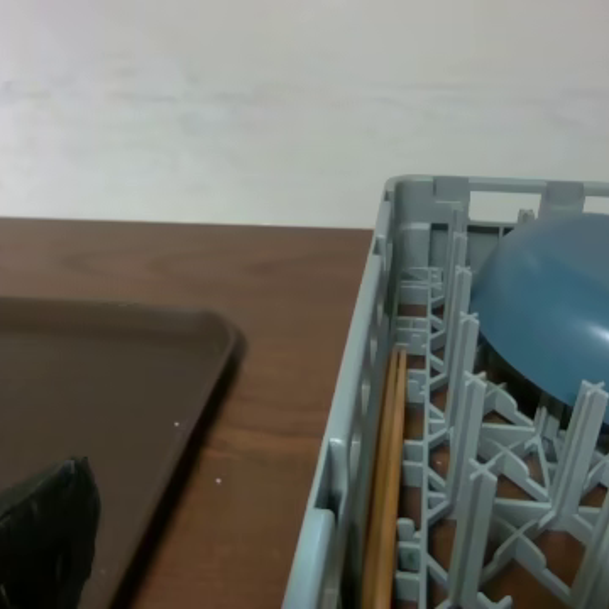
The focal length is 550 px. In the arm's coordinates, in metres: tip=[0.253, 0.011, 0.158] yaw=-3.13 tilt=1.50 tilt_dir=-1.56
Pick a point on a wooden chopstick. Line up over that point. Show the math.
Wooden chopstick: pixel (383, 491)
Spot straight below the gripper: below the image
Error right in the image: about 0.010 m
Error up in the image: about 0.127 m
Image right, in the arm's axes = (cos(yaw), sin(yaw)) = (cos(-3.13), sin(-3.13)) = (-1.000, -0.012)
Image up, in the arm's axes = (-sin(yaw), cos(yaw)) = (0.012, -1.000)
Move = error right * image right + error up * image up = 0.010 * (-1.000, -0.012) + 0.127 * (0.012, -1.000) = (-0.008, -0.127) m
New position = tip + move = (0.253, 0.011) + (-0.008, -0.127) = (0.245, -0.116) m
Length of the move = sqrt((-0.008)^2 + (-0.127)^2) = 0.127 m
Lined up already (within 0.02 m)? 0.127 >= 0.02, so no
